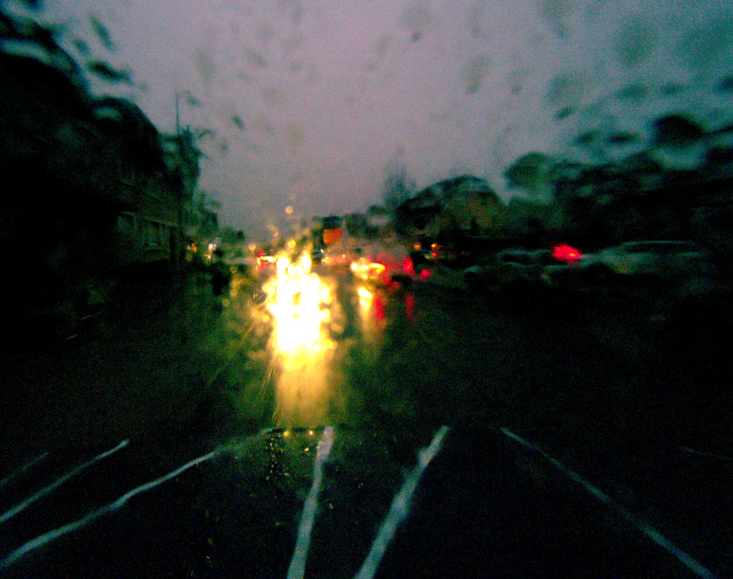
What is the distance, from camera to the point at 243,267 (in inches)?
660

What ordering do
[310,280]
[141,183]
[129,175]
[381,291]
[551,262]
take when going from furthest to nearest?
[310,280] > [141,183] > [129,175] > [381,291] > [551,262]

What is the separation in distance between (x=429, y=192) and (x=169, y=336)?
4655 centimetres

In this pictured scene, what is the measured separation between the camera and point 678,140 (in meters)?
31.9

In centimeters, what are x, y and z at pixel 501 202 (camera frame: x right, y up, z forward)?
(1855, 1211, 4880)

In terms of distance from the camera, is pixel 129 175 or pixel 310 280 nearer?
pixel 129 175

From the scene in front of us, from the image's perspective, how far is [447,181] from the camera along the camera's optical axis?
50.4 metres

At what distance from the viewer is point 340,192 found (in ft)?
122

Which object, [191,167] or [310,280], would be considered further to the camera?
[310,280]

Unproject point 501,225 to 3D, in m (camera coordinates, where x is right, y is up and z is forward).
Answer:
(18.64, 9.06, 49.30)

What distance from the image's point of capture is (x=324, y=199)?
3711cm

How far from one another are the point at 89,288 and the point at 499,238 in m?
44.2

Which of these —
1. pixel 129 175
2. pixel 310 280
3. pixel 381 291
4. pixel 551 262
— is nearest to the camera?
pixel 551 262

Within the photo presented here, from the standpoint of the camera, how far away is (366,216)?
7089cm

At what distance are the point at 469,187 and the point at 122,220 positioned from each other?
136 ft

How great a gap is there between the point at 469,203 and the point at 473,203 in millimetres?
581

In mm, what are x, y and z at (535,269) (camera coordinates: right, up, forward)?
(5038, 652, 10954)

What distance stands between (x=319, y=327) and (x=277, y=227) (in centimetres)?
6742

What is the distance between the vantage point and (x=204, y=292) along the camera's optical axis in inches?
442

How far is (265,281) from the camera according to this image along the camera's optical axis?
1931 cm

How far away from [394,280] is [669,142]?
1369 inches

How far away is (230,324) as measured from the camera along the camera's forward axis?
307 inches

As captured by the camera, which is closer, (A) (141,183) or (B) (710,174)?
(A) (141,183)
